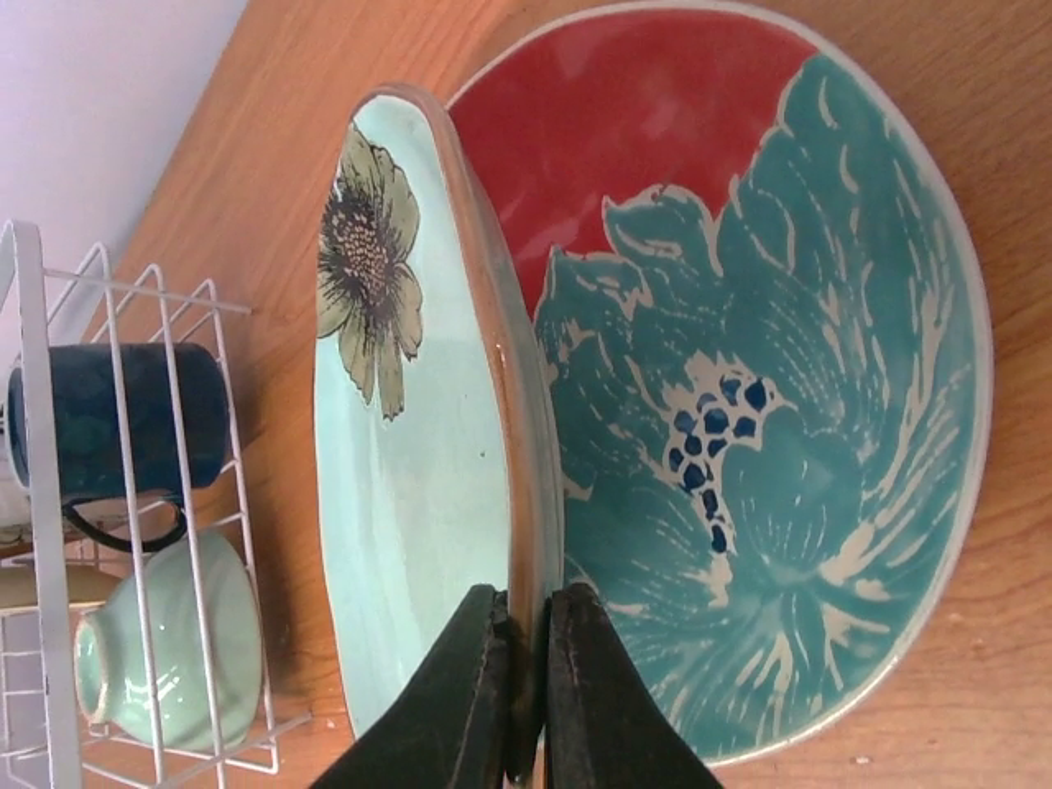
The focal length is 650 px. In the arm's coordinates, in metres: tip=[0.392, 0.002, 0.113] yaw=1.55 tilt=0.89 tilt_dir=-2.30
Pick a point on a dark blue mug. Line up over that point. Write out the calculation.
Dark blue mug: at (83, 369)
Going straight down, the gripper lands at: (779, 532)
Gap right in the image ≈ -0.311 m
Gap up in the image ≈ 0.056 m
Image right, in the arm's axes = (cos(yaw), sin(yaw)) = (cos(1.55), sin(1.55)) = (0.021, 1.000)
Image up, in the arm's axes = (-sin(yaw), cos(yaw)) = (-1.000, 0.021)
Move = gap right · image right + gap up · image up = -0.311 · (0.021, 1.000) + 0.056 · (-1.000, 0.021) = (-0.063, -0.310) m
Goal = tip + move = (0.392, 0.002) + (-0.063, -0.310) = (0.329, -0.308) m
Length of the move = √((-0.063)² + (-0.310)²) = 0.316 m
Lined up already (within 0.02 m)? 0.316 ≥ 0.02, so no
